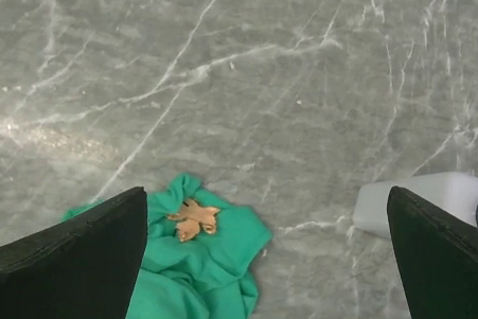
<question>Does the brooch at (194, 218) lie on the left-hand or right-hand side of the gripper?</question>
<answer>left</answer>
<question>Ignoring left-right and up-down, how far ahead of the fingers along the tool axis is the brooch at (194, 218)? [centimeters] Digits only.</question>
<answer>10.5</answer>
